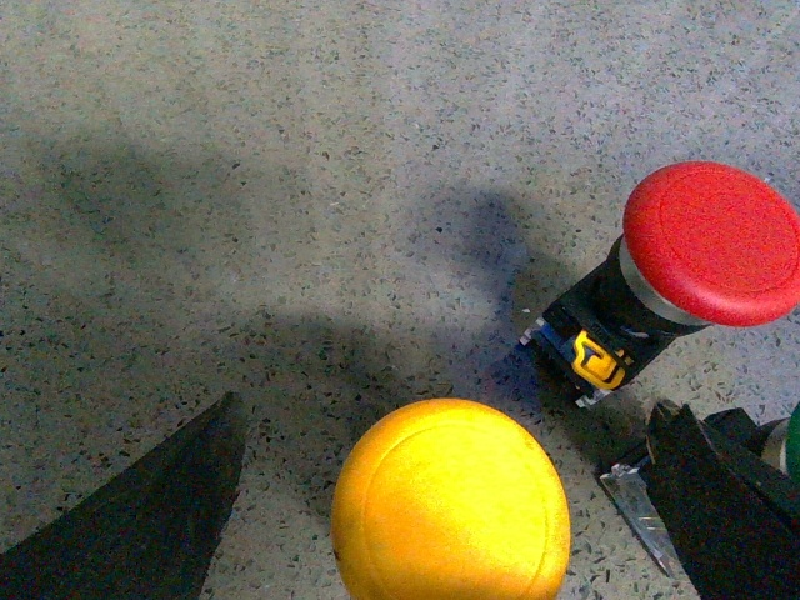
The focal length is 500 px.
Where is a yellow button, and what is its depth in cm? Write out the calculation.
Pixel: (451, 511)
Opposite edges: (334, 500), (565, 500)
Span in the image = 565 - 334 = 231 px
Physical span: about 3.6 cm
Depth = focal length * physical span / span in the image = 500 * 3.6 / 231 = 7.8 cm
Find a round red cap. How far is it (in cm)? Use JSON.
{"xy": [713, 236], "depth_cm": 9.9}
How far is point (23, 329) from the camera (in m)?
0.160
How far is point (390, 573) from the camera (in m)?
0.071
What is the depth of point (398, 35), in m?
0.230
